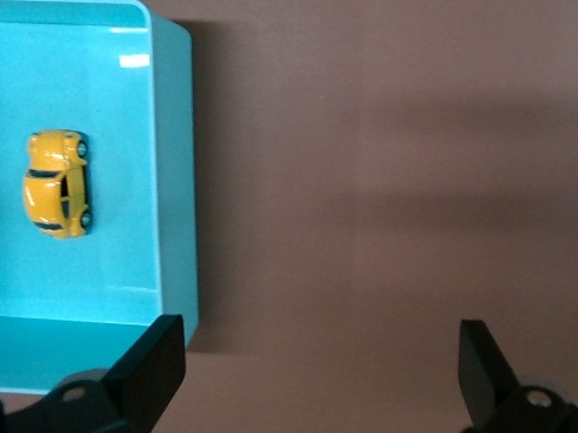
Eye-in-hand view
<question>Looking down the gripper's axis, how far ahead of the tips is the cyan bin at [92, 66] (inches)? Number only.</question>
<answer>11.2</answer>
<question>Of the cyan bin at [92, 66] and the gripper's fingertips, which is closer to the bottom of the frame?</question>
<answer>the gripper's fingertips</answer>
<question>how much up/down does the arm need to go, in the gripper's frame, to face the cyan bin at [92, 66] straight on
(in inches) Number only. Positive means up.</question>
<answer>5.3</answer>
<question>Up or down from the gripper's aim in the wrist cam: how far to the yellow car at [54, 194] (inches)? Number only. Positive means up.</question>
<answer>0.6</answer>
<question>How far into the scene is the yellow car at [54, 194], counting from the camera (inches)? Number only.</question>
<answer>16.6</answer>
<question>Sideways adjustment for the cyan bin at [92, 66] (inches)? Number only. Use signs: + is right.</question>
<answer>-9.2</answer>
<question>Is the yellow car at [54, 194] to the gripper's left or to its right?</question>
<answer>left</answer>
